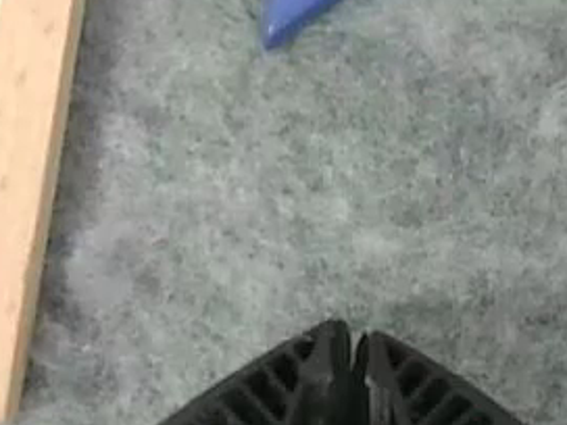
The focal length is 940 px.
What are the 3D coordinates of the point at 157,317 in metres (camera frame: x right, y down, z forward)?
(-0.019, 0.016, 0.149)

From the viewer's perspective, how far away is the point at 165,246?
15.1cm

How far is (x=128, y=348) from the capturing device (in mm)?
148

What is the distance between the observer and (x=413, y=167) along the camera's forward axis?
0.154 m

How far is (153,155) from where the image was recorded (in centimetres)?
15.3

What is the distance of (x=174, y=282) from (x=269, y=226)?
0.68 inches

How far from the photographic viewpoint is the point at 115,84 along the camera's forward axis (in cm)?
15.4

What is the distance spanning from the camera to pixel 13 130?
5.58 inches

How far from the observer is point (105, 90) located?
154mm

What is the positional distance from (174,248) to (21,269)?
23mm

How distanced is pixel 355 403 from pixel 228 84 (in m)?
0.057

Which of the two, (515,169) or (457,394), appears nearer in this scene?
(457,394)

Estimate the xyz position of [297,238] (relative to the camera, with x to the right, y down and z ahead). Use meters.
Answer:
(0.002, 0.004, 0.152)

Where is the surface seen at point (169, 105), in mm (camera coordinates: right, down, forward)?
(-18, -17, 154)

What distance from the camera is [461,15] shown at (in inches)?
6.25

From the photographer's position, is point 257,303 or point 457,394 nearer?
point 457,394

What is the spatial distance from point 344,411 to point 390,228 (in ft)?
0.126

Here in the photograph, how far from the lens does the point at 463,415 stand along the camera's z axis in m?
0.109

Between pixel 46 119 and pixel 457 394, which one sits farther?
pixel 46 119

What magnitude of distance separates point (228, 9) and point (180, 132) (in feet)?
0.072

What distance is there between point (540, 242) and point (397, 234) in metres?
0.024
